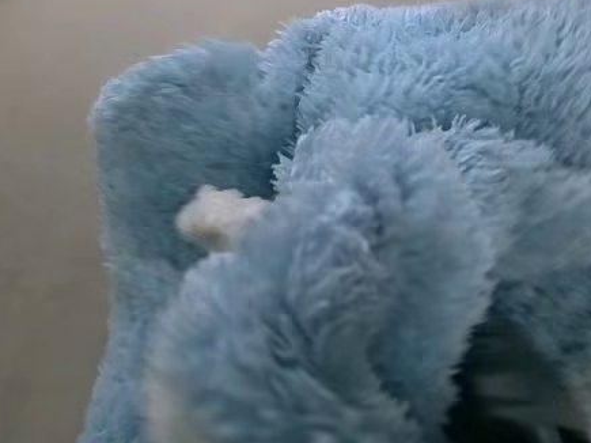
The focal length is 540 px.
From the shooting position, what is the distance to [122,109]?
99mm

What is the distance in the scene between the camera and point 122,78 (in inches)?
4.04

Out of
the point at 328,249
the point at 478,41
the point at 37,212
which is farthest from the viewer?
the point at 37,212

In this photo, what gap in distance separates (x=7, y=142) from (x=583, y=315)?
152 mm

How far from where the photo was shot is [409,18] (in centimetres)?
9.5

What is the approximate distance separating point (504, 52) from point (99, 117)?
0.072 meters

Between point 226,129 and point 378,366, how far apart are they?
0.056 meters

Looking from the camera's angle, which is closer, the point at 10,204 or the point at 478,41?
the point at 478,41

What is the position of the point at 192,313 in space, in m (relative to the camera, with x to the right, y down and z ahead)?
(-0.012, 0.010, 0.062)

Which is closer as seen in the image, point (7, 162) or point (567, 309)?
point (567, 309)

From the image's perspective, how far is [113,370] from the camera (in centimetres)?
9.3

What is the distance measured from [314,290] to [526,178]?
0.105ft

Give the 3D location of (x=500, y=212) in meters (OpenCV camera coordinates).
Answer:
(0.026, -0.001, 0.068)

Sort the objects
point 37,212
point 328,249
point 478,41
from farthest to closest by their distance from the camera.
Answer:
1. point 37,212
2. point 478,41
3. point 328,249

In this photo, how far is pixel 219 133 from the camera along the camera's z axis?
0.331 ft

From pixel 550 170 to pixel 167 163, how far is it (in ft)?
0.209

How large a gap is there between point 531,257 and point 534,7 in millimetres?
40

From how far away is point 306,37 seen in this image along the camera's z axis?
4.16 inches

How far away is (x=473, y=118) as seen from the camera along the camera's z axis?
74 mm

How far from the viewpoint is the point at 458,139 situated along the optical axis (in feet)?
0.229

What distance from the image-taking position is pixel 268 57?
4.25 inches

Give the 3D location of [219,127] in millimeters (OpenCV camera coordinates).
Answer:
(-14, -18, 101)

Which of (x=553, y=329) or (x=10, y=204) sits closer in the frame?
(x=553, y=329)
